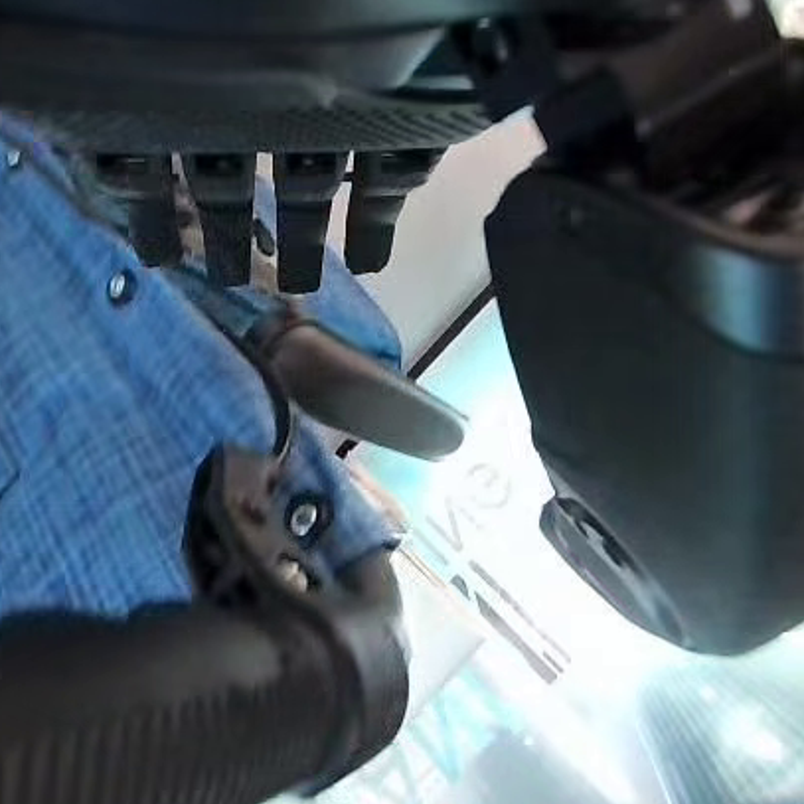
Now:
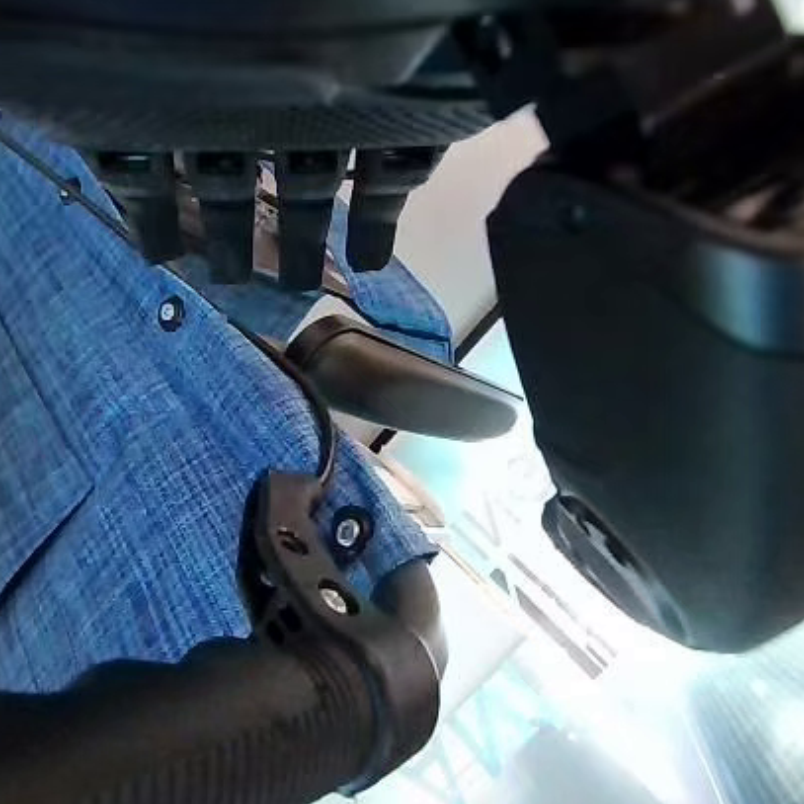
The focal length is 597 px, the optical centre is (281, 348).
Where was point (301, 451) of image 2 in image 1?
[256, 433]
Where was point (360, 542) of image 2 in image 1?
[317, 530]
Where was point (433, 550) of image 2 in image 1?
[396, 541]
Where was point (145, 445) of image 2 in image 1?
[81, 427]
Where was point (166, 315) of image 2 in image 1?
[116, 288]
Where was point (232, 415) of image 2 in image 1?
[182, 395]
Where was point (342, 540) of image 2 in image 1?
[297, 527]
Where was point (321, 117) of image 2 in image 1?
on the gripper
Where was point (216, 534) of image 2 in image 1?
[156, 523]
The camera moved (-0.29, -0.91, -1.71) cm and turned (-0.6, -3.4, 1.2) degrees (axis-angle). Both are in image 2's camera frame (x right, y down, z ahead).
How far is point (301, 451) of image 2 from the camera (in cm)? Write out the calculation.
Match in image 1: (256, 433)
Lens distortion: small
Without the rotation = (256, 433) rotated by (0.6, 3.4, -1.2) degrees = (293, 427)
Disparity in y = 427 - 451 = -24 px
Pixels from centre = 427 - 348 = 79 px
Depth = (focal length × move down - pixels from centre × move ahead) / disparity = (597 × (-0.91) - 79 × (-1.71)) / (-24) = (-543.27 - (-135.09)) / (-24) = -408.18 / (-24) = 17.0 cm
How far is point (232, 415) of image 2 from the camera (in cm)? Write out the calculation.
Match in image 1: (182, 395)
Lens distortion: small
Without the rotation = (182, 395) rotated by (0.6, 3.4, -1.2) degrees = (219, 390)
Disparity in y = 390 - 415 = -25 px
Pixels from centre = 390 - 348 = 42 px
Depth = (focal length × move down - pixels from centre × move ahead) / disparity = (597 × (-0.91) - 42 × (-1.71)) / (-25) = (-543.27 - (-71.82)) / (-25) = -471.45 / (-25) = 18.9 cm
